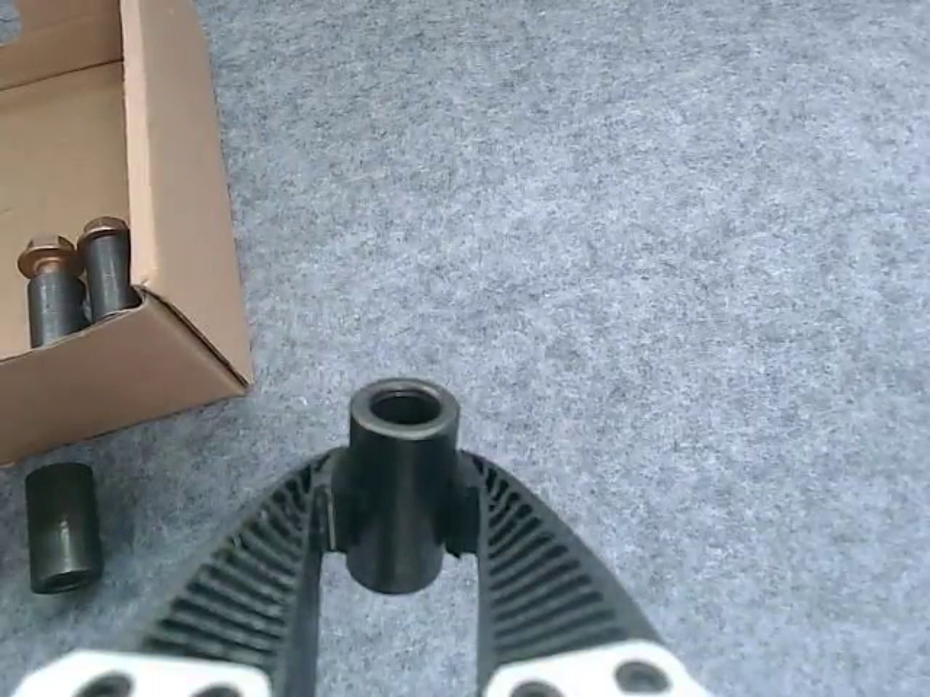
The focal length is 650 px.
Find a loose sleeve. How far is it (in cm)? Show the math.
Location: (63, 524)
Endpoints: (57, 464), (68, 590)
Span in the image = √((68 - 57)² + (590 - 464)²) = 126 px
Physical span ≈ 3.7 cm
Distance from the camera = focal length · physical span / span in the image = 650 · 3.7 / 126 = 19.1 cm
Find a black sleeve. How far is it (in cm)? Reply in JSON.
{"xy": [400, 481], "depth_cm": 11.1}
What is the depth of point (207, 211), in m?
0.227
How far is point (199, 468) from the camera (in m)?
0.214
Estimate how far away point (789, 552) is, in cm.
18.5
